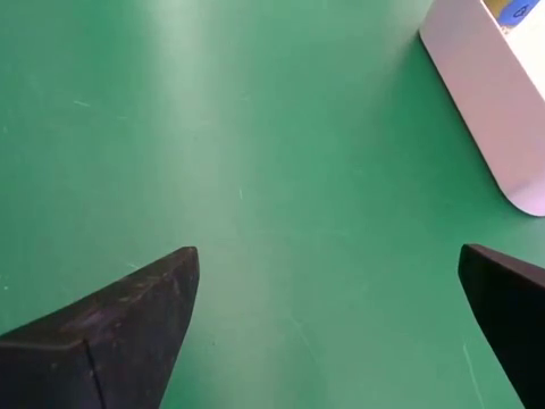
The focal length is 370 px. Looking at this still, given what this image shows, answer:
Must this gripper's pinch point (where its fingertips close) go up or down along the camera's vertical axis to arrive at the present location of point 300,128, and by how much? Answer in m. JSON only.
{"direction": "up", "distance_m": 0.064}

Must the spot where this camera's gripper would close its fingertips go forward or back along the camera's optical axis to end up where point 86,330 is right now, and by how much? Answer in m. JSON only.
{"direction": "back", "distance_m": 0.046}

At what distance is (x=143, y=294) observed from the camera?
8.0 centimetres

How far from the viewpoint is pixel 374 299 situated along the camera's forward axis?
18.6cm

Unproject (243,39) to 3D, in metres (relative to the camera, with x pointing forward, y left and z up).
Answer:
(0.243, 0.019, 0.109)

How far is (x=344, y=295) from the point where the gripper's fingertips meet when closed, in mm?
82

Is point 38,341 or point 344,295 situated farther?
point 344,295

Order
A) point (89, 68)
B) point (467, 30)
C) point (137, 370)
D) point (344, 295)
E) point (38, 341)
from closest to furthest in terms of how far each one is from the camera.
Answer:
1. point (38, 341)
2. point (137, 370)
3. point (344, 295)
4. point (89, 68)
5. point (467, 30)

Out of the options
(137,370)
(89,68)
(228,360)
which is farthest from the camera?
(89,68)

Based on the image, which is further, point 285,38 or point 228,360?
point 285,38

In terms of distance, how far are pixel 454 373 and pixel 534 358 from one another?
118 millimetres

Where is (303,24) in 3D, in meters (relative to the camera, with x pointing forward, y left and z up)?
(0.265, -0.023, 0.130)

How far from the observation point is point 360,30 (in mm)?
279

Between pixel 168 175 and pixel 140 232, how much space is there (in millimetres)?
33

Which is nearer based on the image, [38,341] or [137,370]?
[38,341]

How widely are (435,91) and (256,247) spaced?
0.187m

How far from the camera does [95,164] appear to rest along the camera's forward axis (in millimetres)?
183

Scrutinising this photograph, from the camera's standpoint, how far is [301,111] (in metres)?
0.228

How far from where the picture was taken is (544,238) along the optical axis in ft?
0.759

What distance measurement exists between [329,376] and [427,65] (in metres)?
0.237

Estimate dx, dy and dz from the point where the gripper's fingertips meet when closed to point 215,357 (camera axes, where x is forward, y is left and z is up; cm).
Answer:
(4.9, 3.9, -4.7)

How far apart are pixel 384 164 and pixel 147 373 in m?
0.184

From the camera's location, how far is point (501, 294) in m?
0.087

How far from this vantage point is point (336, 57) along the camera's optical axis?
0.258 meters

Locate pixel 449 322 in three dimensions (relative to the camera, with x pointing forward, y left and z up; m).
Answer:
(0.190, -0.093, -0.062)

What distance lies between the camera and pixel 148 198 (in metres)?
0.181

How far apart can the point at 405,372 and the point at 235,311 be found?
8.7 centimetres
